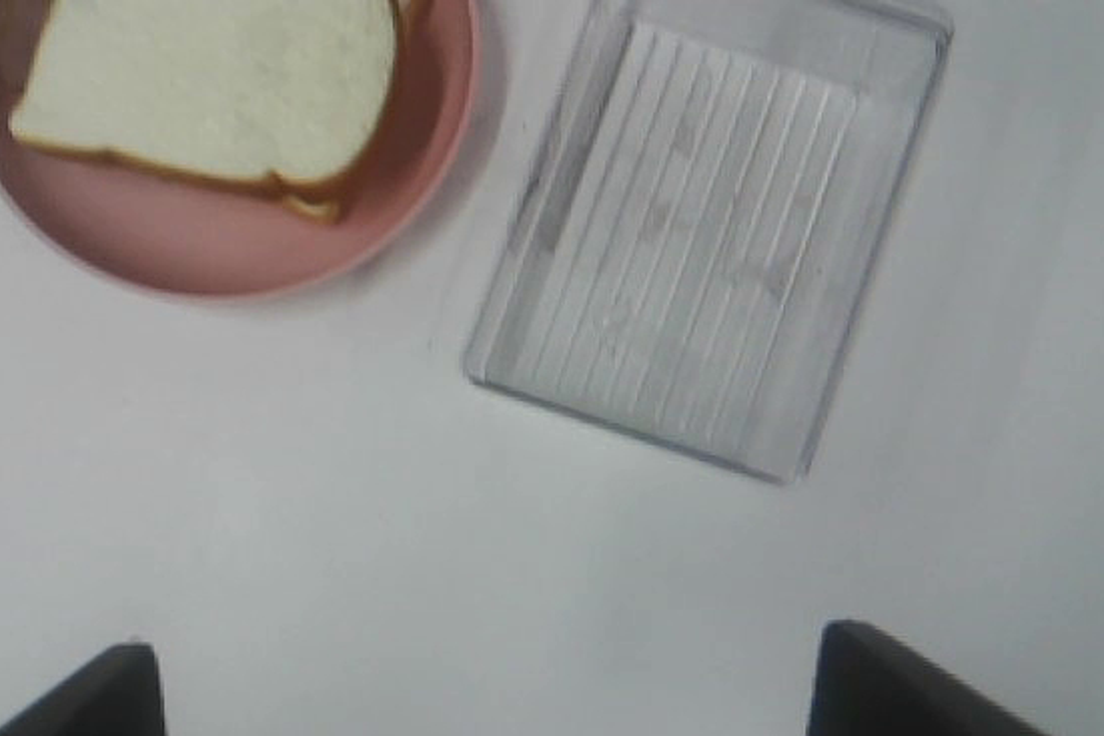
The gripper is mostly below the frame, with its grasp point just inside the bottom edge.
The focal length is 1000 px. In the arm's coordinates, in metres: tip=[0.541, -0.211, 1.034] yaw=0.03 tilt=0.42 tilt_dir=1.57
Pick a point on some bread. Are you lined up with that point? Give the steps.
Bread: pixel (259, 95)
Where the gripper would land: (449, 560)
Error right in the picture: about -0.072 m
Error up in the picture: about 0.174 m
Picture right, in the arm's axes = (cos(yaw), sin(yaw)) = (cos(0.03), sin(0.03)) = (1.000, 0.030)
Picture up, in the arm's axes = (-sin(yaw), cos(yaw)) = (-0.030, 1.000)
Move = error right * picture right + error up * picture up = -0.072 * (1.000, 0.030) + 0.174 * (-0.030, 1.000) = (-0.077, 0.172) m
Target = tip + move = (0.541, -0.211) + (-0.077, 0.172) = (0.464, -0.039) m
Distance to move = sqrt((-0.077)^2 + 0.172^2) = 0.188 m
Lined up (within 0.02 m)? 0.188 >= 0.02, so no
